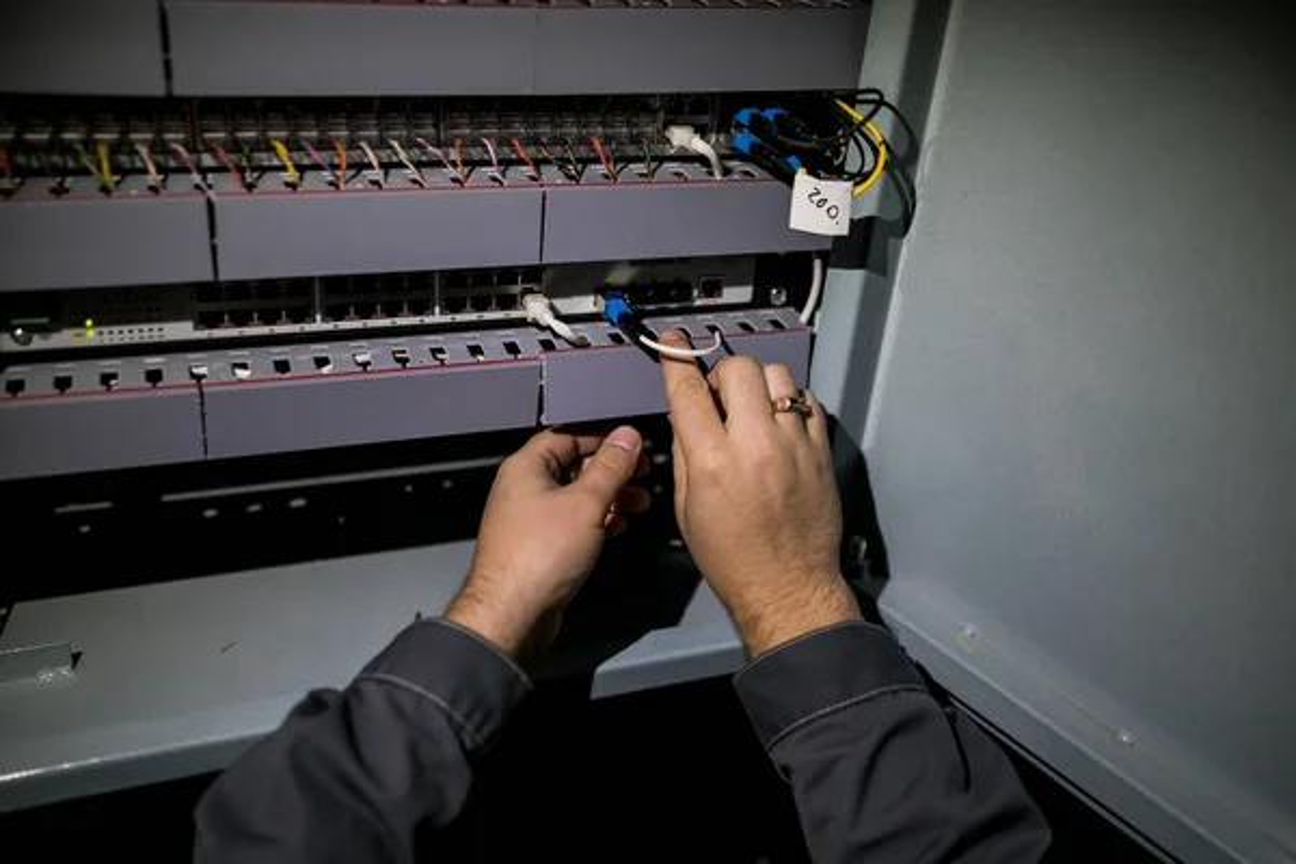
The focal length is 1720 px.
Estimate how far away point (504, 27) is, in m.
1.203
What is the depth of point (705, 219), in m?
1.308
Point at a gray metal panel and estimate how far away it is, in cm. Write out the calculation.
Position in the image: (370, 409)
Opposite edges: (210, 422), (538, 387)
Apparent span = √((538 - 210)² + (422 - 387)²) = 330 px
Physical span ≈ 24.6 cm
Depth = focal length · physical span / apparent span = 1720 · 24.6 / 330 = 128.2 cm
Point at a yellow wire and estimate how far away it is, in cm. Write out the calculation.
Position in the image: (880, 150)
Opposite edges: (852, 106), (873, 182)
Apparent span = √((873 - 852)² + (182 - 106)²) = 79 px
Physical span ≈ 5.9 cm
Depth = focal length · physical span / apparent span = 1720 · 5.9 / 79 = 128.5 cm
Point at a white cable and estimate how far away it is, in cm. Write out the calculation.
Position in the image: (683, 351)
Opposite edges: (640, 340), (720, 348)
Apparent span = √((720 - 640)² + (348 - 340)²) = 80 px
Physical span ≈ 6.1 cm
Depth = focal length · physical span / apparent span = 1720 · 6.1 / 80 = 131.2 cm
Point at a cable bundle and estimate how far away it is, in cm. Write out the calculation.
Position in the image: (828, 141)
Opposite edges: (735, 119), (912, 178)
Apparent span = √((912 - 735)² + (178 - 119)²) = 187 px
Physical span ≈ 14.3 cm
Depth = focal length · physical span / apparent span = 1720 · 14.3 / 187 = 131.5 cm
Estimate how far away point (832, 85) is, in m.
1.305
